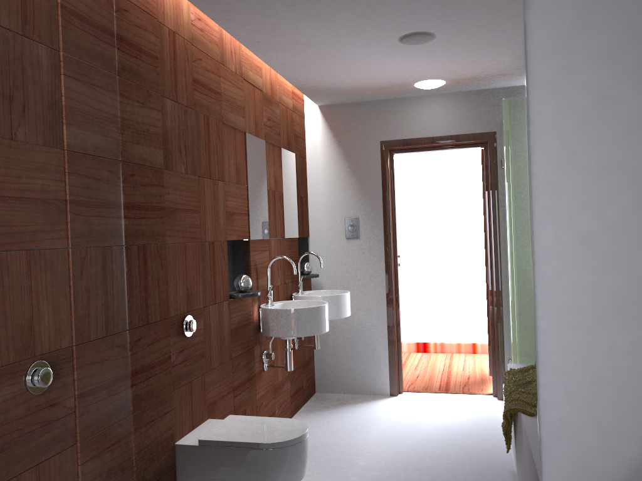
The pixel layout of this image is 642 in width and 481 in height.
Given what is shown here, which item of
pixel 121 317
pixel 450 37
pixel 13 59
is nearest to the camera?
pixel 13 59

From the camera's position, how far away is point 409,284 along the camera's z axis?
181cm

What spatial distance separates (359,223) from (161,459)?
115cm

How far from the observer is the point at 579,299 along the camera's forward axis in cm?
170

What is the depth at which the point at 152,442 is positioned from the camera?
207 cm

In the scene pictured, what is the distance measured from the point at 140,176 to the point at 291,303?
743 mm

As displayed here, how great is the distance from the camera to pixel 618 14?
5.44 feet

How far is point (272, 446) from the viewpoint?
76.7 inches

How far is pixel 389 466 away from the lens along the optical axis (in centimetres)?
184

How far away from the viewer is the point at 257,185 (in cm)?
194

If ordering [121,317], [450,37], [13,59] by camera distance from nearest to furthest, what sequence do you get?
[13,59] → [450,37] → [121,317]

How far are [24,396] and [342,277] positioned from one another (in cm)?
102

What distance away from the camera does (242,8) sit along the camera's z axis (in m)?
1.95

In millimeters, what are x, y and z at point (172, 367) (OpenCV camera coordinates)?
(-545, 466, 2042)

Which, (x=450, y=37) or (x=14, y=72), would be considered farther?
(x=450, y=37)

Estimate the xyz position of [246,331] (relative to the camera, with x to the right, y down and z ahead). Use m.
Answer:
(-0.26, 0.32, 1.96)

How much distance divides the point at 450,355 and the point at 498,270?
0.31 meters

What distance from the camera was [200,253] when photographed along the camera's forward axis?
2.00 meters

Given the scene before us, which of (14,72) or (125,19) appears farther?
(125,19)

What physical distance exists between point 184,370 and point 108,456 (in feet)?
1.26

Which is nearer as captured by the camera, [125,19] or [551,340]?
[551,340]

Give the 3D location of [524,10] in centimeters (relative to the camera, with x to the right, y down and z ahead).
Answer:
(63, -71, 172)

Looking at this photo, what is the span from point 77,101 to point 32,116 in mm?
214
